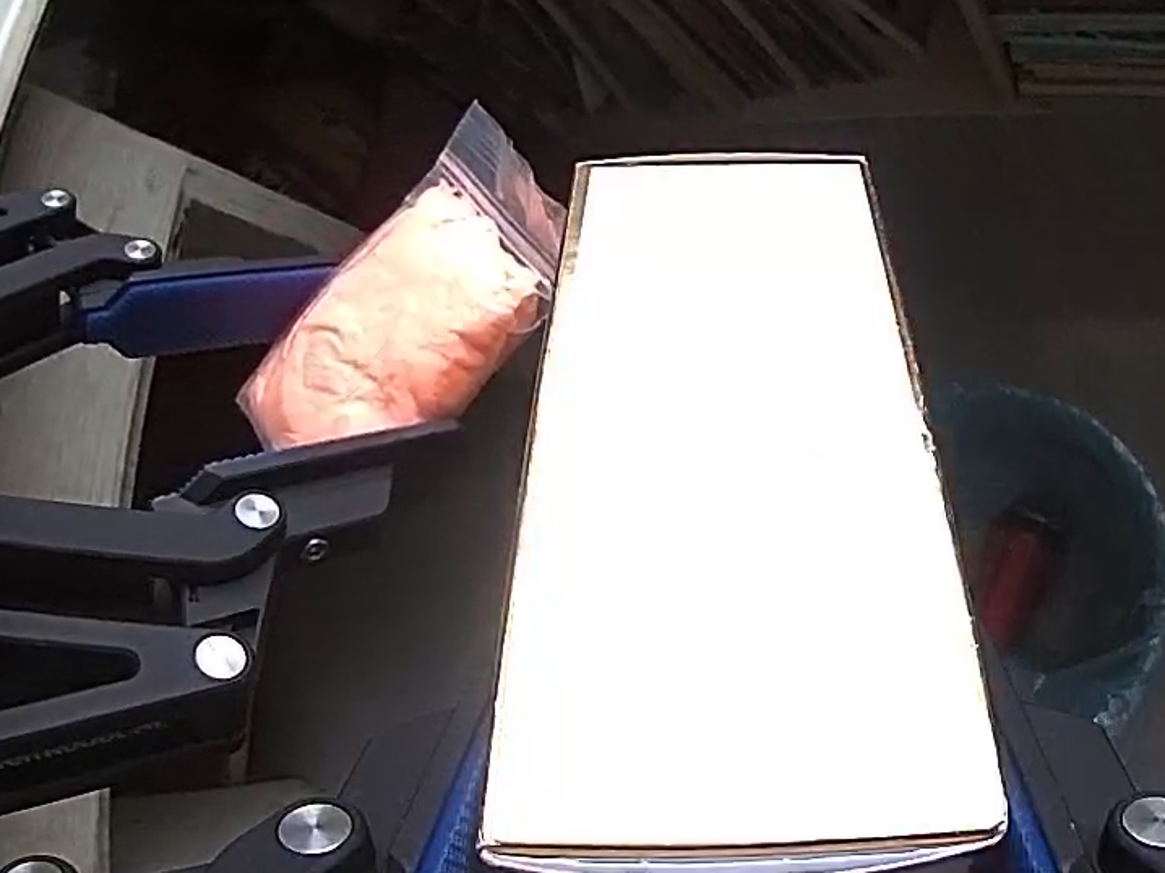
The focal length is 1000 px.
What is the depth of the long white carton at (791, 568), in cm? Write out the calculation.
True span ~ 4.6 cm
Opposite edges: (511, 568), (961, 568)
Span in pixels = 961 - 511 = 450 px
Depth = focal length * true span / span in pixels = 1000 * 4.6 / 450 = 10.2 cm
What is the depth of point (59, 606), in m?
0.112
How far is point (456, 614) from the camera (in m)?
1.026
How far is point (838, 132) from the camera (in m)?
0.977
